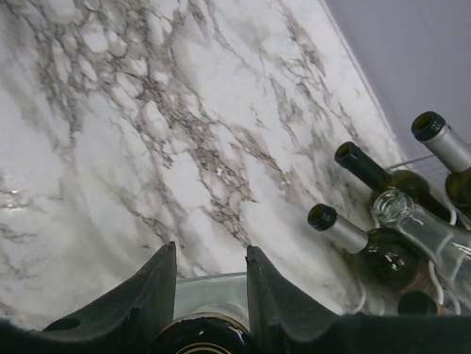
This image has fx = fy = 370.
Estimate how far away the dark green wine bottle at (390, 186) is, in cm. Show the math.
Real size ≈ 13.8 cm
Opposite edges: (336, 160), (449, 215)
Size in the image = √((449 − 336)² + (215 − 160)²) = 126 px
Distance from the camera = focal length × real size / size in the image = 370 × 13.8 / 126 = 40.5 cm
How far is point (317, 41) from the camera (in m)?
0.514
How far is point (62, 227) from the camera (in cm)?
30.4
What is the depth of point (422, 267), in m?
0.412
